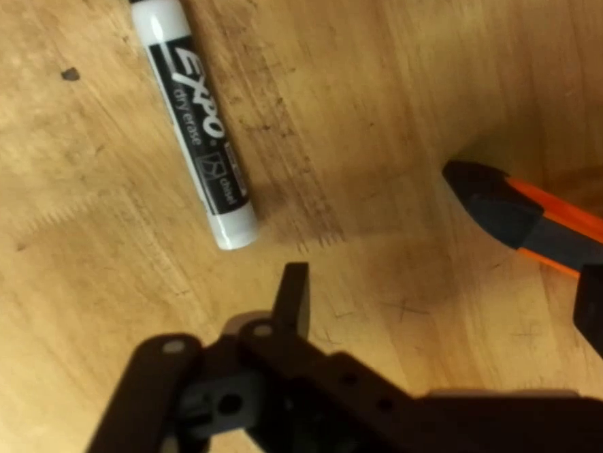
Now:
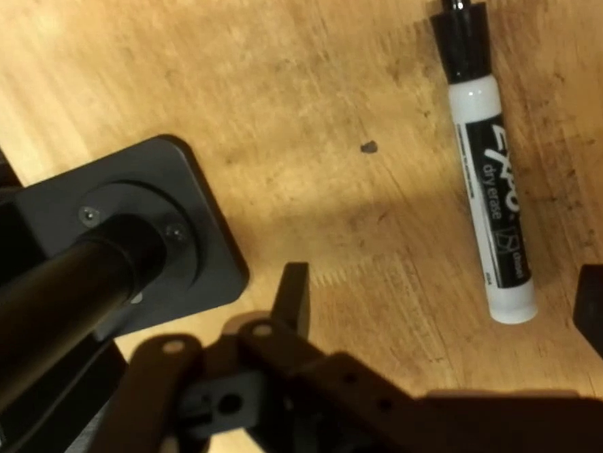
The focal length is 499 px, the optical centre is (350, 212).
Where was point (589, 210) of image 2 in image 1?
[302, 138]
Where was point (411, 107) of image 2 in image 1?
[107, 31]
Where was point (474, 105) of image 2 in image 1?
[157, 26]
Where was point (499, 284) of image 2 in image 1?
[214, 211]
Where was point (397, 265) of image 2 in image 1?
[124, 199]
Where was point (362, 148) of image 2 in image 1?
[63, 75]
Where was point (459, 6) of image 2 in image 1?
out of view
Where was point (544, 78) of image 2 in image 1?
[238, 3]
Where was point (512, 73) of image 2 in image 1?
out of view
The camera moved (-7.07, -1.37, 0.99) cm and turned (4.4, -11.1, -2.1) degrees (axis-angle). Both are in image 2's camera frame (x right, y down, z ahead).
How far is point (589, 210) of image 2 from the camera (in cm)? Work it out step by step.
Match in image 1: (302, 138)
Lens distortion: small
With the camera's turn undone = (302, 138) rotated by (-4.4, 11.1, 2.1) degrees = (401, 177)
Disparity in x = 401 - 589 = -188 px
Pixels from centre = 401 - 350 = 51 px
Depth = (focal length * move right - pixels from centre * move ahead) / disparity = (499 * (-7.07) - 51 * 0.99) / (-188) = (-3527.93 - 50.49) / (-188) = -3578.42 / (-188) = 19.0 cm
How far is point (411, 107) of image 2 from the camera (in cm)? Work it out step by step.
Match in image 1: (107, 31)
Lens distortion: small
With the camera's turn undone = (107, 31) rotated by (-4.4, 11.1, 2.1) degrees = (227, 78)
Disparity in x = 227 - 411 = -184 px
Pixels from centre = 227 - 350 = -123 px
Depth = (focal length * move right - pixels from centre * move ahead) / disparity = (499 * (-7.07) - (-123) * 0.99) / (-184) = (-3527.93 - (-121.77)) / (-184) = -3406.16 / (-184) = 18.5 cm
